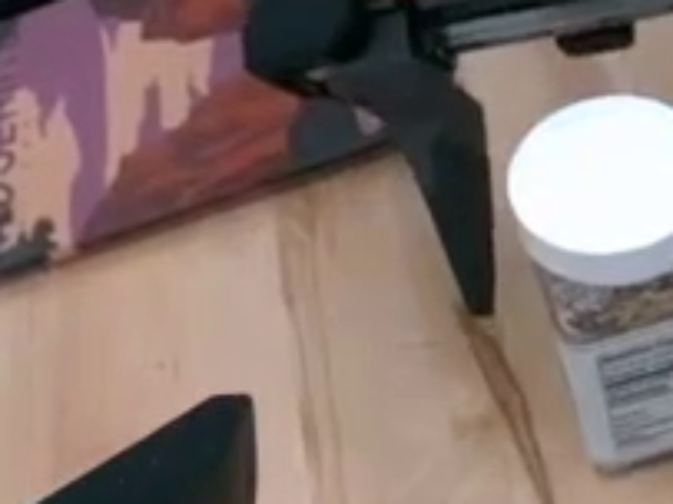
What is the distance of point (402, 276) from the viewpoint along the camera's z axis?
364 millimetres

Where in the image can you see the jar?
(618,270)

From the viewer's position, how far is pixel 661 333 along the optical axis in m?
0.241

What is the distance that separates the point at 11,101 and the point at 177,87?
0.081 m

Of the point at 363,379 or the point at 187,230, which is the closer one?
the point at 363,379

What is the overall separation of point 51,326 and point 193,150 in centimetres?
8.5

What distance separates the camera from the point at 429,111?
0.294 m

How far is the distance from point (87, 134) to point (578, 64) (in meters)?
0.199

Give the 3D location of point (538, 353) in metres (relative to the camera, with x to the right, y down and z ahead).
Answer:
(0.063, 0.031, 0.331)

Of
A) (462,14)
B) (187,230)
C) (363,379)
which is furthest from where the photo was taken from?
(187,230)

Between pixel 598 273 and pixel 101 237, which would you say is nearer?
pixel 598 273

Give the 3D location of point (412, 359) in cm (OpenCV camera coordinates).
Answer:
(2.5, 3.4, 34.3)

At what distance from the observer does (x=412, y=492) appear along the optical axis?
0.316 metres

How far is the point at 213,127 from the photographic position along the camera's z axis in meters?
0.427

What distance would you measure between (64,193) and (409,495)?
19.6 cm

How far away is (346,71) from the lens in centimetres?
30.1

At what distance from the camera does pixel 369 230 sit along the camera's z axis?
0.381 m

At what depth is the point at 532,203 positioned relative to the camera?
0.756 ft
